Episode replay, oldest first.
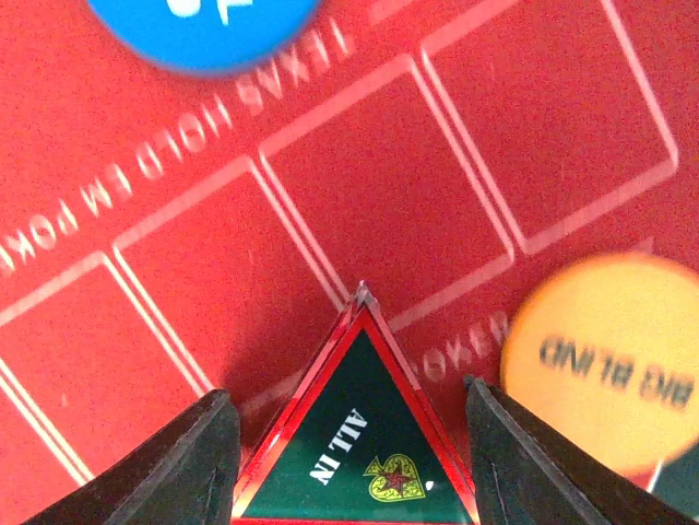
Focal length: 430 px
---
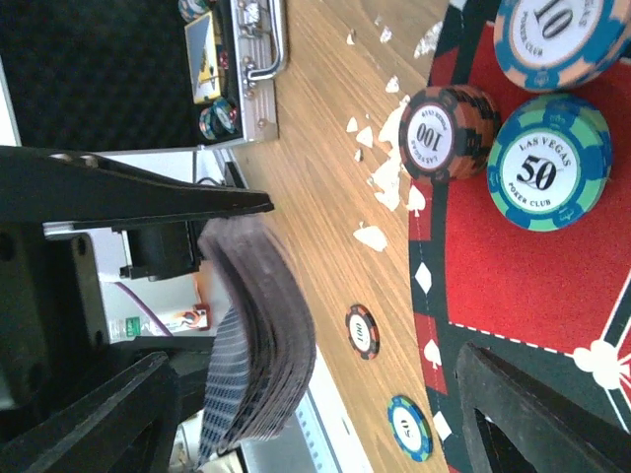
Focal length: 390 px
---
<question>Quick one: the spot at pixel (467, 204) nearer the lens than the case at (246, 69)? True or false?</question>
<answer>true</answer>
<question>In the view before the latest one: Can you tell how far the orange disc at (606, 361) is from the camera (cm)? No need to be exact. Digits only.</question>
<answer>9</answer>
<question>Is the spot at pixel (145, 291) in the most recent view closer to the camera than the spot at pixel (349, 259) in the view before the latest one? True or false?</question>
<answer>false</answer>
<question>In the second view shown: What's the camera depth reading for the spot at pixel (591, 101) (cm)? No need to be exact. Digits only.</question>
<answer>12</answer>
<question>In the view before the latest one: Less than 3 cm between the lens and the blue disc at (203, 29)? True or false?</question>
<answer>false</answer>
